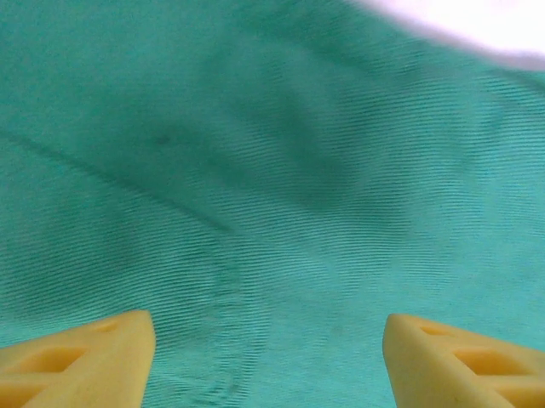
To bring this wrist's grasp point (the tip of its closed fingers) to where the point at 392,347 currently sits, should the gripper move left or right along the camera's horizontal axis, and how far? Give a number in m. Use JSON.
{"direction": "right", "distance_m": 0.033}

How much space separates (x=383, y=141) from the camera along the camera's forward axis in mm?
125

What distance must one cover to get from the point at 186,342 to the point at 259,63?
104 millimetres

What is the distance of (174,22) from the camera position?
0.367ft

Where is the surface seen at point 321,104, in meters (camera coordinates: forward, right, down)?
(0.122, 0.020, -0.037)

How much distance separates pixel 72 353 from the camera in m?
0.071

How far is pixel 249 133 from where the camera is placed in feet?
0.391

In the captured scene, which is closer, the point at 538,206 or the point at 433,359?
the point at 433,359

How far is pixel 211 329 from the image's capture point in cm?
12.3

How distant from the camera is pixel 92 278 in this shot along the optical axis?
0.377 feet

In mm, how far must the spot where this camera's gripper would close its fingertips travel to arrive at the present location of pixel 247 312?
33

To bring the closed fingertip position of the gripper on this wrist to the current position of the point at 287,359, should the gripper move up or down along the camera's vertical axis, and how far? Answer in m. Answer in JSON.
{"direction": "down", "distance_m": 0.026}

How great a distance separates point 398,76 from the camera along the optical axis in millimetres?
125

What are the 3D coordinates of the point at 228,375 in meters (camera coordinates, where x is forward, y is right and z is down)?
(0.128, -0.015, 0.065)

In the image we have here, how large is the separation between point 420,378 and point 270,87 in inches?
3.87

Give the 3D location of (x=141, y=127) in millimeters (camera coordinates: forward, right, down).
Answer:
(114, -43, -27)

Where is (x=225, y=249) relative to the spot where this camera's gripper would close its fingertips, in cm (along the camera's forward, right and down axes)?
(2.8, -1.6, -1.9)

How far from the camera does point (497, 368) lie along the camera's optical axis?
0.070 metres

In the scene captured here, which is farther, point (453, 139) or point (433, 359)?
point (453, 139)

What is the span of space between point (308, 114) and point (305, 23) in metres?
0.032

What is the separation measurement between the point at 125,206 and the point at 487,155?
0.455 feet

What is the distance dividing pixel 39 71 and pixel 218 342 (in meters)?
0.111

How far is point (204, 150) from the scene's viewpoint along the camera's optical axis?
11.8cm

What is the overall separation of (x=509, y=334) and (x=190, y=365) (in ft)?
0.444
